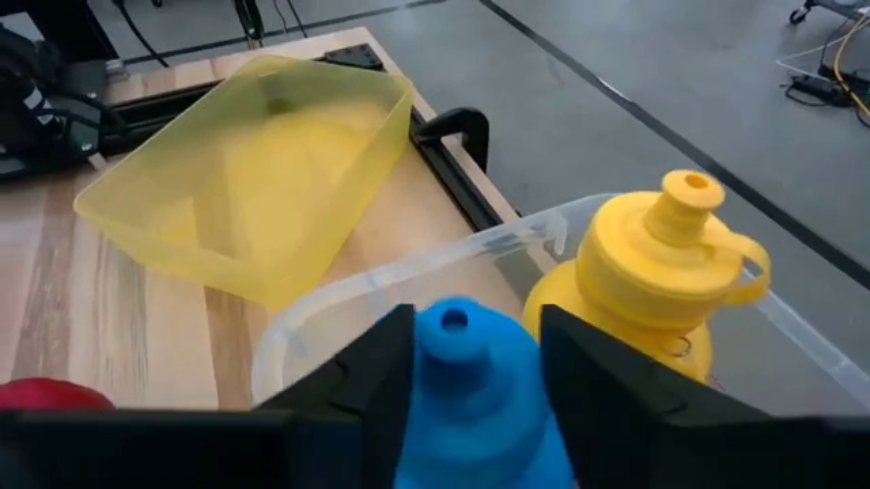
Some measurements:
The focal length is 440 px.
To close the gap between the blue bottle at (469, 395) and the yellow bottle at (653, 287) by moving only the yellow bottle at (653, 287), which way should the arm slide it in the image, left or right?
left
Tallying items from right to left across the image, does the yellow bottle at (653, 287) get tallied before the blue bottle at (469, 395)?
yes
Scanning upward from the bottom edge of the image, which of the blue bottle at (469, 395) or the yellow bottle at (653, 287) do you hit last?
the yellow bottle
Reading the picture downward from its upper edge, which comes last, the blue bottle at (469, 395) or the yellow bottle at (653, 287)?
the blue bottle
